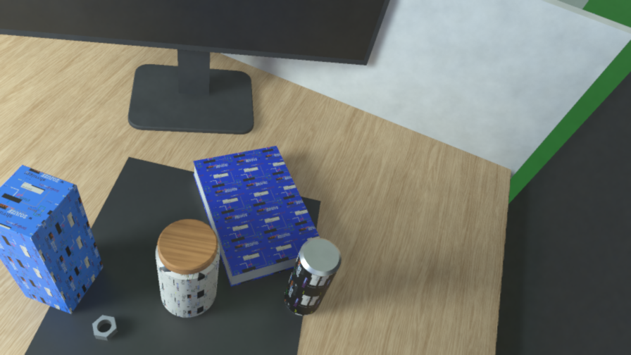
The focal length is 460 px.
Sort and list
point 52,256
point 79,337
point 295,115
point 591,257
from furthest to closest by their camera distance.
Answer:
point 295,115, point 591,257, point 79,337, point 52,256

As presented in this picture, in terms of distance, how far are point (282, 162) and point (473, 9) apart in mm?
392

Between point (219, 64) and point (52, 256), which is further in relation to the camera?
point (219, 64)

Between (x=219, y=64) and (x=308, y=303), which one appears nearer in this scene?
(x=308, y=303)

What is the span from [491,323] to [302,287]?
1.062 feet

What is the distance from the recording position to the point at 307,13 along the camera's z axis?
0.754 meters

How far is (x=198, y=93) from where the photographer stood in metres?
0.872

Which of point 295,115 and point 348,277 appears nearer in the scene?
point 348,277

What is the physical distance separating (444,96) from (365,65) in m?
0.160

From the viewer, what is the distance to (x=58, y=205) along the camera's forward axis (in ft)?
1.566

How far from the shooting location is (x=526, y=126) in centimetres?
85.4

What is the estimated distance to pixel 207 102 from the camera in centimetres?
86.6

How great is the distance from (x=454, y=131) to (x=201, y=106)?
0.491 metres

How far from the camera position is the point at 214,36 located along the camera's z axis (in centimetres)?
76.6

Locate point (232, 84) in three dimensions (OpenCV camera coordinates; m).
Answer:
(-0.162, -0.182, 0.909)

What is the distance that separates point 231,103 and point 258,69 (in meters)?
0.132

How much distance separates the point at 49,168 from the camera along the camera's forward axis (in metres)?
0.723

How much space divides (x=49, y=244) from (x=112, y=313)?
0.163 m

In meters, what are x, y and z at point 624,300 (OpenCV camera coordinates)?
(0.363, 0.144, 0.544)

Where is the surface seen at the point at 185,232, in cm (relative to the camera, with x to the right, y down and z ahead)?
(-15.3, 6.5, 54.5)

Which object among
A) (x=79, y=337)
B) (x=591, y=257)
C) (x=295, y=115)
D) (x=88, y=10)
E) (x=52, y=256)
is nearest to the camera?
(x=52, y=256)

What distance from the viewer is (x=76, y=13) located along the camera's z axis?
704mm

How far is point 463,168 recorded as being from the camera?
910 millimetres
